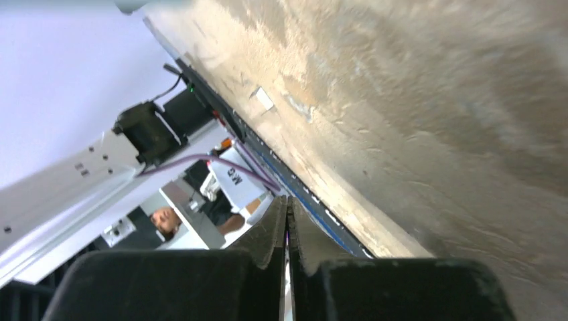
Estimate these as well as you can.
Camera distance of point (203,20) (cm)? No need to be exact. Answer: About 16 centimetres.
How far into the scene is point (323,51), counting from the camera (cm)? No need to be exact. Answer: Approximately 7 centimetres.
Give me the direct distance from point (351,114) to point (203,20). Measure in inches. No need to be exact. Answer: Looks like 5 inches.
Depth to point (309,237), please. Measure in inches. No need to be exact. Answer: I'd estimate 3 inches.
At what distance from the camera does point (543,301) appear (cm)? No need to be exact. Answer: I'd say 7 centimetres.
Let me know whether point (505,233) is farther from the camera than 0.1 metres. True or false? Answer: False.
